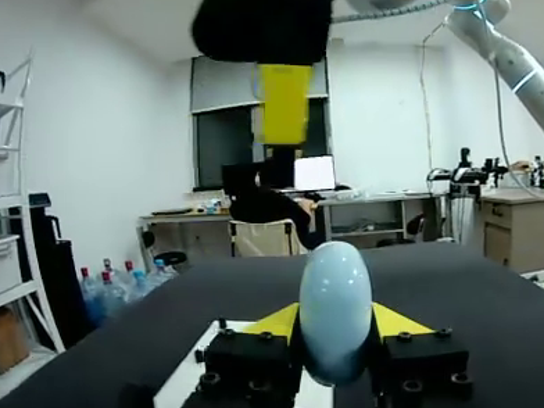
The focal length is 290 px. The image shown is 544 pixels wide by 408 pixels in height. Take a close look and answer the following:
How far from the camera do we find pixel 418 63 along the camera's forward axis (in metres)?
2.452

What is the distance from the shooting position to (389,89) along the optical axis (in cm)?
254.7

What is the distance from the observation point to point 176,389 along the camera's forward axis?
230mm

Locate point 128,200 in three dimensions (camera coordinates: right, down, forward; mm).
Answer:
(-1358, -23, 2507)

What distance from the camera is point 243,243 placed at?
1.829 meters

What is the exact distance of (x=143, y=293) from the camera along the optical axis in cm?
156.7

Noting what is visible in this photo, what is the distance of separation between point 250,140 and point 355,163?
1.149m

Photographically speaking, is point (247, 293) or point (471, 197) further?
point (471, 197)

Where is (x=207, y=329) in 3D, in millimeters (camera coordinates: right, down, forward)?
(-93, 166, 362)

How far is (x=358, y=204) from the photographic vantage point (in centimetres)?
255.7

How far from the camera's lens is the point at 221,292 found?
1.668ft

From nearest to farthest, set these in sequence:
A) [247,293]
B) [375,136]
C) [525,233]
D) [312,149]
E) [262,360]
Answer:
[262,360] < [247,293] < [525,233] < [375,136] < [312,149]

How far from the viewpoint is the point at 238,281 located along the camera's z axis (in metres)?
0.560

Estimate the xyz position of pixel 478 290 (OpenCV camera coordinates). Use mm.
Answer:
(299, 136, 343)

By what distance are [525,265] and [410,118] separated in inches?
69.81

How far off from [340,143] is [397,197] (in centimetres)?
78.9

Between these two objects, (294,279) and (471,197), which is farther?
(471,197)

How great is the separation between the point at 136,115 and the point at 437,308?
118.45 inches

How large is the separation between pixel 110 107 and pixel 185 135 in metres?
1.030

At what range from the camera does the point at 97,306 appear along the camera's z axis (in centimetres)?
156.3

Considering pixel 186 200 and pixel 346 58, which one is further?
pixel 186 200

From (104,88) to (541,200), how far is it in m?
3.443

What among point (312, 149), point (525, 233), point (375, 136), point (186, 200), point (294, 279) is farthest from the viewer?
point (186, 200)
